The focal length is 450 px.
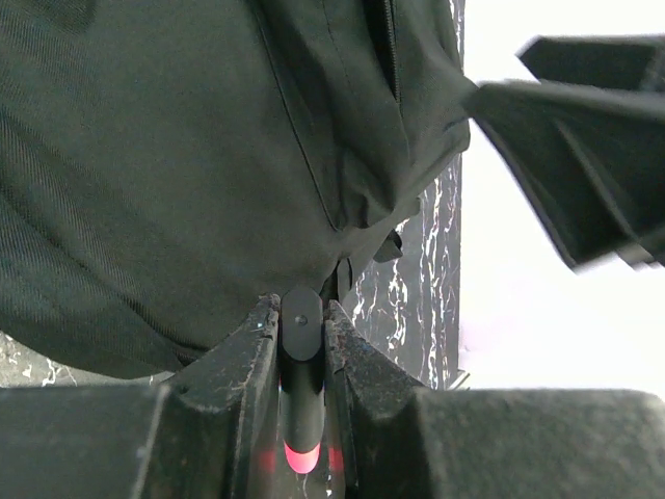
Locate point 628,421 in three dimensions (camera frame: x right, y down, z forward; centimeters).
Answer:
(2.1, 1.2, 3.3)

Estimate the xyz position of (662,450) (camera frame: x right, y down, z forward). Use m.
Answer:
(0.023, 0.014, 0.032)

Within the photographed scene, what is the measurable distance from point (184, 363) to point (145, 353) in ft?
0.06

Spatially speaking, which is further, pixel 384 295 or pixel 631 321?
pixel 631 321

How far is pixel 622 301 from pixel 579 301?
0.180 ft

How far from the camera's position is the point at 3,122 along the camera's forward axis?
15.7cm

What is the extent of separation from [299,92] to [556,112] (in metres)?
0.15

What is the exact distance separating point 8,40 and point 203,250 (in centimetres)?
12.0

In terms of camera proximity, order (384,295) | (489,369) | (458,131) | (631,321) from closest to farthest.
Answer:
(458,131)
(384,295)
(631,321)
(489,369)

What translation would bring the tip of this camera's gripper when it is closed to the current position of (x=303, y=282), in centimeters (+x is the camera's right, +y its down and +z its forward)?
(-0.9, 0.2, 14.7)

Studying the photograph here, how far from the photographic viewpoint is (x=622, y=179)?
15.9 cm

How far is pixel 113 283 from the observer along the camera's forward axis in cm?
16.4

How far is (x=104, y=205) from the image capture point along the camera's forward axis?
0.19 metres

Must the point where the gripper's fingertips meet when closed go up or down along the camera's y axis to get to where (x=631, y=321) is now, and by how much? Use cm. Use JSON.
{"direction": "down", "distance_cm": 8.5}

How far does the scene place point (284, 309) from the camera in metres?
0.12

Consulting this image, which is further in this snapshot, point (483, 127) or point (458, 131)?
point (458, 131)

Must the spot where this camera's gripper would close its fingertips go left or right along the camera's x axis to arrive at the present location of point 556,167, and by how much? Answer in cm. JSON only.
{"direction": "right", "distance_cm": 9.3}

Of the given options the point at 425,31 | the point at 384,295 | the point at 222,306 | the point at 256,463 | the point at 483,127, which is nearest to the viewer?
the point at 256,463

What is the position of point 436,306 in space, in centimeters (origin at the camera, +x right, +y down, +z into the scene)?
(15.5, 8.5, 67.8)

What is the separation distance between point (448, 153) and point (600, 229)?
253mm

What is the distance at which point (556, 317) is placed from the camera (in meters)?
0.71

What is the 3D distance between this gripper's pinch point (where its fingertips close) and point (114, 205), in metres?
0.10

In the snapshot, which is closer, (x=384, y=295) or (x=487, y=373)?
(x=384, y=295)

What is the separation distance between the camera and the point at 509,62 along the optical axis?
2.312ft

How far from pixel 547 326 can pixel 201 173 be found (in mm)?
657

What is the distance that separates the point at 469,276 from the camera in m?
0.77

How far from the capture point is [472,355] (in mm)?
796
